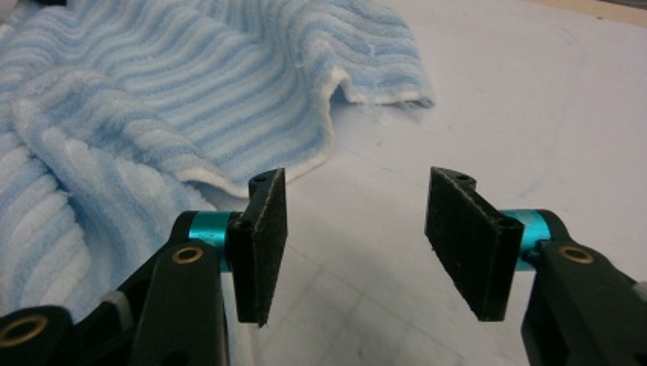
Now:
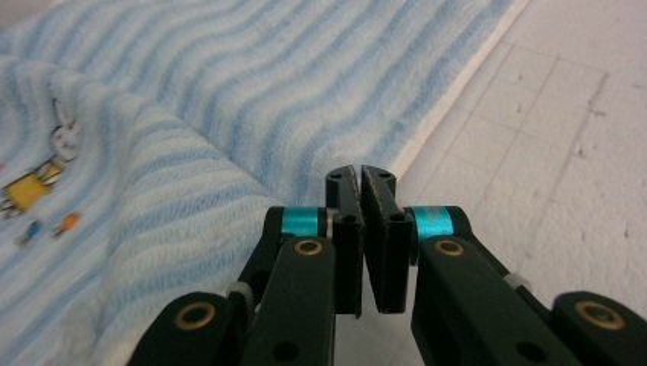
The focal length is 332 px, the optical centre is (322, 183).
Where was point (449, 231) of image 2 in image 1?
on the gripper
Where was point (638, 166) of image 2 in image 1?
out of view
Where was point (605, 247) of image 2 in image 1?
out of view
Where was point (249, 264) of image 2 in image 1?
on the gripper
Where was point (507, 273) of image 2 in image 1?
on the gripper
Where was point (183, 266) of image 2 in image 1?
out of view
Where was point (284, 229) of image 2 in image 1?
on the gripper
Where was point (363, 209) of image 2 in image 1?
on the gripper
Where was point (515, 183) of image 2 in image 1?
out of view
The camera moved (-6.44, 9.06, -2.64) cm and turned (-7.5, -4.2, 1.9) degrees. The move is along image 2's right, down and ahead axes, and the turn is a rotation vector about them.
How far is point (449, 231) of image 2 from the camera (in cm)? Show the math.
Match in image 1: it moves with the camera, so can't triangulate
Depth ≈ 7.7 cm
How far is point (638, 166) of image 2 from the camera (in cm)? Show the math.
Match in image 1: out of view, so can't triangulate
Depth ≈ 11.9 cm
